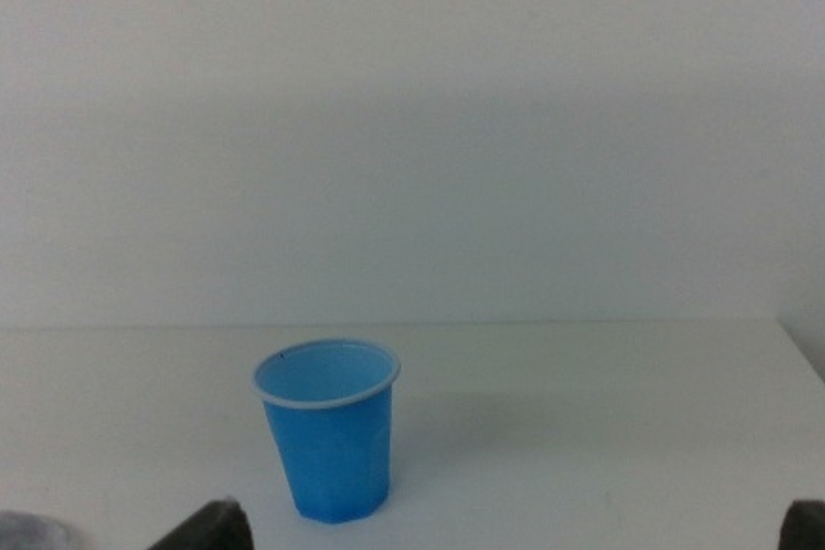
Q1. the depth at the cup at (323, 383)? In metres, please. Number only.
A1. 0.449

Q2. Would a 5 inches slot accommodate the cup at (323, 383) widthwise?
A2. yep

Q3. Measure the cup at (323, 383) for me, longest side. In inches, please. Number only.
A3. 3.7

